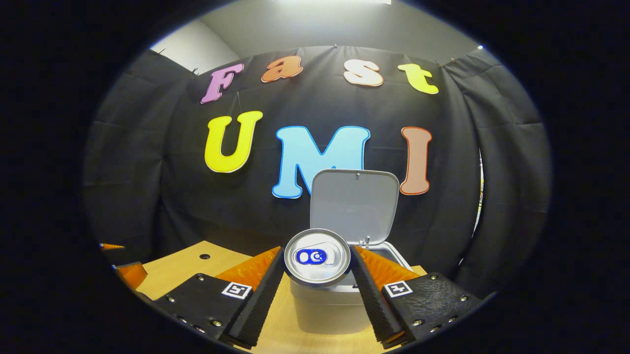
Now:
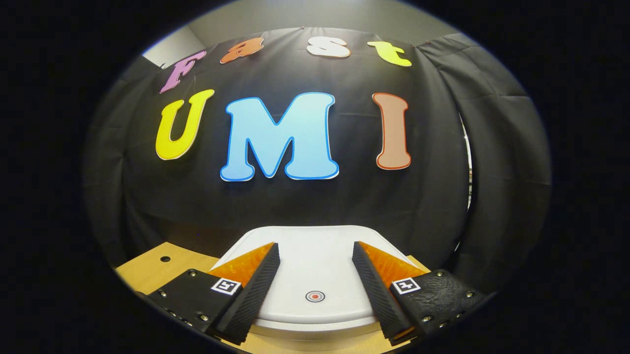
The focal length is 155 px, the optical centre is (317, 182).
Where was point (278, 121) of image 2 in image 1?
[323, 151]
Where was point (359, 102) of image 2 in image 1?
[390, 134]
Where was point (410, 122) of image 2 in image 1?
[432, 152]
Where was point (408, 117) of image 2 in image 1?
[431, 148]
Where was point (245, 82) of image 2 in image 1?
[290, 108]
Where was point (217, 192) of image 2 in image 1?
[266, 204]
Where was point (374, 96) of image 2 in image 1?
[403, 130]
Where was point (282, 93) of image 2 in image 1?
[325, 124]
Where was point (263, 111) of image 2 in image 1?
[310, 141]
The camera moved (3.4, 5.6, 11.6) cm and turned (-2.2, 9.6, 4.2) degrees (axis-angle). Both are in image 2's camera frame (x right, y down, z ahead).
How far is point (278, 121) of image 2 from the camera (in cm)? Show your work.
In image 1: (323, 151)
Lens distortion: too large to triangulate
Depth by eye: about 39.8 cm
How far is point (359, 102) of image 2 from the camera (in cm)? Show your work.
In image 1: (390, 134)
Lens distortion: too large to triangulate
Depth by eye: about 41.9 cm
